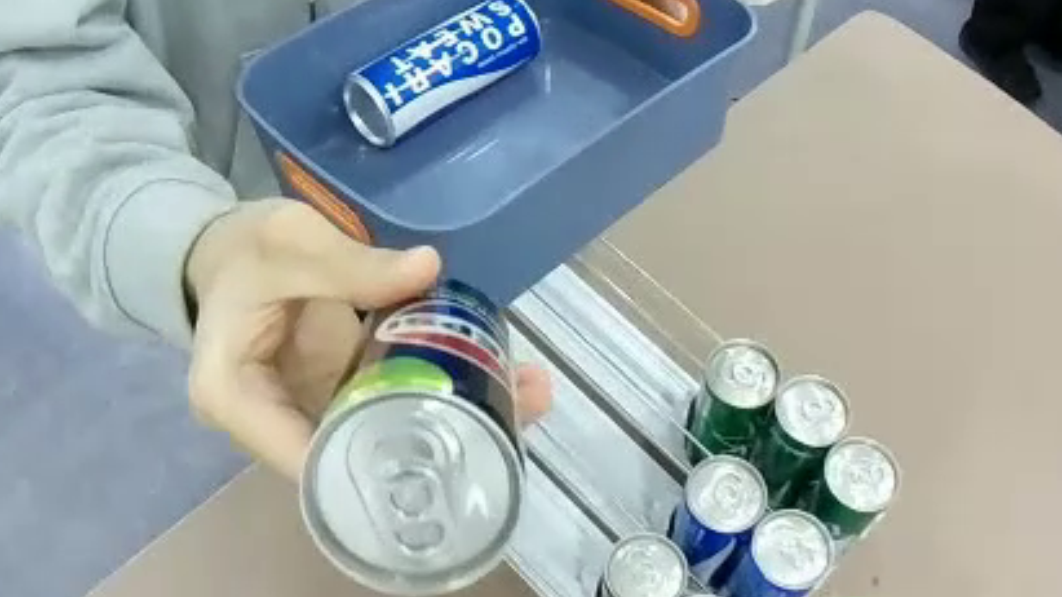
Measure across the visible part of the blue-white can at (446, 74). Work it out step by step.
Physical size ≈ 4.9 cm
Endpoints: (423, 35), (461, 99)
Size in the image = √((461 − 423)² + (99 − 35)²) = 74 px
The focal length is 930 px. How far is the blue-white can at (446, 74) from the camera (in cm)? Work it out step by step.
Depth = focal length × physical size ÷ size in the image = 930 × 4.9 ÷ 74 = 61.6 cm
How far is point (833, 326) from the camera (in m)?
0.801
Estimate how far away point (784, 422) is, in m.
0.594
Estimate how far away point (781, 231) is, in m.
0.852
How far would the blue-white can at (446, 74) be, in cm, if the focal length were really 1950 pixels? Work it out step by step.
Depth = focal length × physical size ÷ size in the image = 1950 × 4.9 ÷ 74 = 129.1 cm
